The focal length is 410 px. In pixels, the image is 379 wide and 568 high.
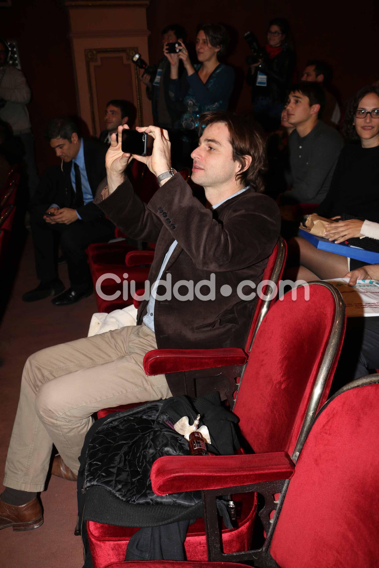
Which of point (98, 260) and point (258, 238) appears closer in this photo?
point (258, 238)

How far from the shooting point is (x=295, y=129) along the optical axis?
122 inches

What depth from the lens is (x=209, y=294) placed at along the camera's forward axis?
1312mm

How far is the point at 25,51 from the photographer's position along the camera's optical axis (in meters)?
5.09

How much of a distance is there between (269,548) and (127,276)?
60.8 inches

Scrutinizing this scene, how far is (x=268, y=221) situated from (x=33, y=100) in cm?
502

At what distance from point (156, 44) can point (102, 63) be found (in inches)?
26.7

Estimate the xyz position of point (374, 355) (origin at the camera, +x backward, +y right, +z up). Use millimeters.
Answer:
(-1461, 651, -253)

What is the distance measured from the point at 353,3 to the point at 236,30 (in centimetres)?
149

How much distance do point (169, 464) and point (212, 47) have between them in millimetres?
3012

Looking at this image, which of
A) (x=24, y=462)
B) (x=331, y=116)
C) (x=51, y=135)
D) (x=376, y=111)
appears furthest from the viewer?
(x=331, y=116)

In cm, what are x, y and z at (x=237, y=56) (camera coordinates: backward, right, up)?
(-489, 57, 268)

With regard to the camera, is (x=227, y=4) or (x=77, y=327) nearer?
(x=77, y=327)

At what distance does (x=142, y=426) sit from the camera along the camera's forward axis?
117 centimetres

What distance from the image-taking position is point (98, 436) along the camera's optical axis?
1.17m

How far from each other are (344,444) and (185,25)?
512 centimetres

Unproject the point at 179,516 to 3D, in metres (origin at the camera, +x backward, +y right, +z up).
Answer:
(-0.93, -0.02, -0.52)

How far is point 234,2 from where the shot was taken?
15.5 ft

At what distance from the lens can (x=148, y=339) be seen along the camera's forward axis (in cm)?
143

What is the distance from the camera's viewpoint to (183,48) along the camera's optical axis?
2910 millimetres

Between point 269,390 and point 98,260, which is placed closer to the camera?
point 269,390

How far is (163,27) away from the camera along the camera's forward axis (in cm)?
463

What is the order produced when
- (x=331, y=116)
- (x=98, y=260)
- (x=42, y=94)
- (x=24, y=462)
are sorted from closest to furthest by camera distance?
(x=24, y=462) → (x=98, y=260) → (x=331, y=116) → (x=42, y=94)
